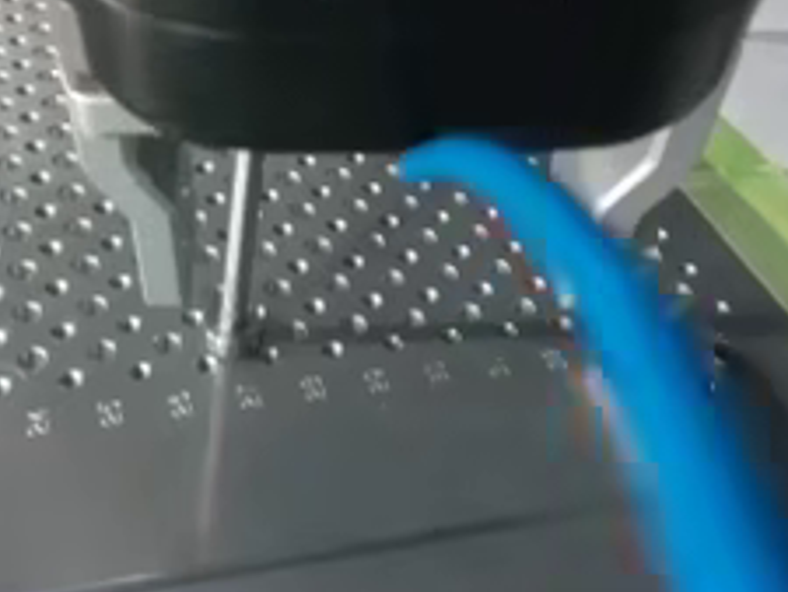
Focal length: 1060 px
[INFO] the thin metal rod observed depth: 28.7 cm.
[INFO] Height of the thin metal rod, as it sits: 6.7 cm.
